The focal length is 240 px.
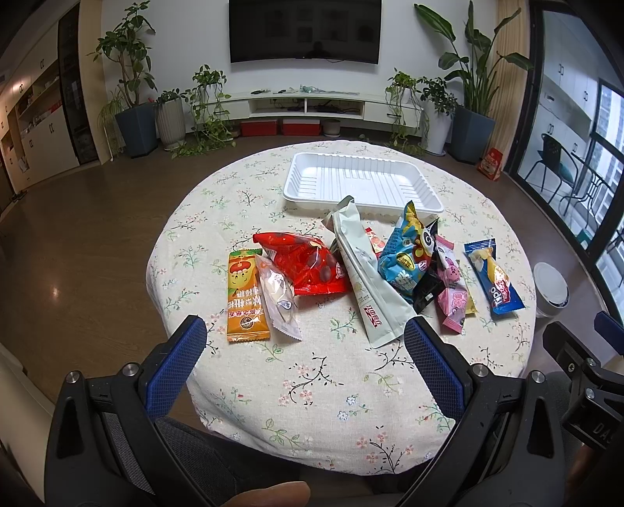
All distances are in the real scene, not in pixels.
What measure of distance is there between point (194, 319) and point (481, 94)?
2521mm

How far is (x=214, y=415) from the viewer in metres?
0.194

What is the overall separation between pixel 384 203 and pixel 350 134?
193.7 cm

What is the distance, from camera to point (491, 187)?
5.207ft

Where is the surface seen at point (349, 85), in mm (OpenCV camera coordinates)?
(421, -1542, 1853)

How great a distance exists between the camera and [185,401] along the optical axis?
0.644m

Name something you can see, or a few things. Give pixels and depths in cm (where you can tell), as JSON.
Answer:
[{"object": "empty white tray", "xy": [361, 183], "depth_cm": 46.4}, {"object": "orange pack", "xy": [245, 296], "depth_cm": 25.6}, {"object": "blue panda bag", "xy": [407, 259], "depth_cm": 24.2}, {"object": "red bag", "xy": [308, 263], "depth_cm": 25.5}, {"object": "long pale pouch", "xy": [366, 281], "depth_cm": 23.8}, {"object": "clear wrapper", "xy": [278, 292]}]

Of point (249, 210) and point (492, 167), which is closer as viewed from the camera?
point (249, 210)

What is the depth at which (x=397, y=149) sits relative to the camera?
1.817 meters

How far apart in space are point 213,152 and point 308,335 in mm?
1983

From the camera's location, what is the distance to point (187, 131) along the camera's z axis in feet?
6.540

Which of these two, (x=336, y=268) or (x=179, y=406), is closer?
(x=336, y=268)

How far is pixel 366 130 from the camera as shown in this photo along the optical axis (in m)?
2.093

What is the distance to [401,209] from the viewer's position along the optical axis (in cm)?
35.8

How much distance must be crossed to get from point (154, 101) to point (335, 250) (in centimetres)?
242.1

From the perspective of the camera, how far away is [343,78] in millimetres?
1807

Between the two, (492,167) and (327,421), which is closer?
(327,421)

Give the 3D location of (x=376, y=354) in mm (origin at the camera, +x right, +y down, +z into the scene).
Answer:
(72, 105, 220)
